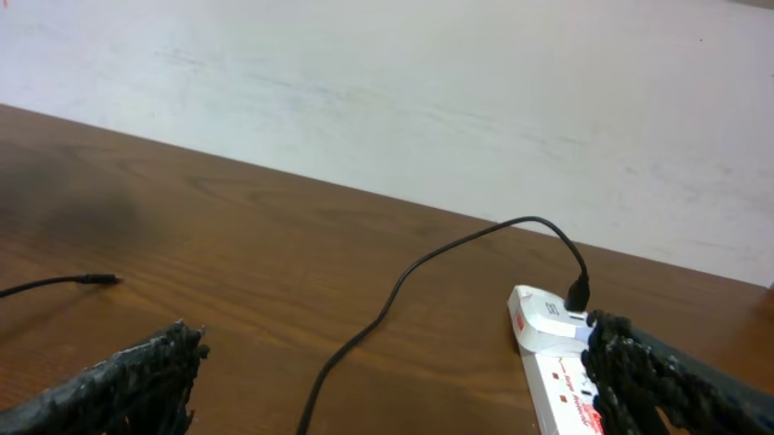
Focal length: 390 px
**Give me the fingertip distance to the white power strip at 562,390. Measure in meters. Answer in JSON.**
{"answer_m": 0.268}

